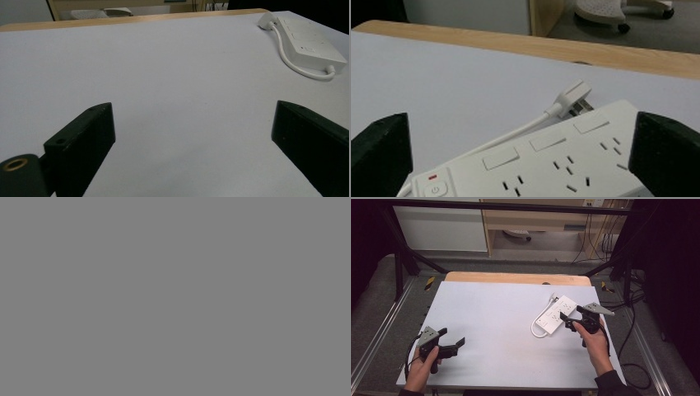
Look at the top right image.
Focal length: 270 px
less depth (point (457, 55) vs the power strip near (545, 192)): The power strip near (545, 192)
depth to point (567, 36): 171 cm
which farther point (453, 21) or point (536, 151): Point (453, 21)
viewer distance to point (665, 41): 157 cm
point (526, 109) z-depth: 31 cm
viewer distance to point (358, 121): 31 cm
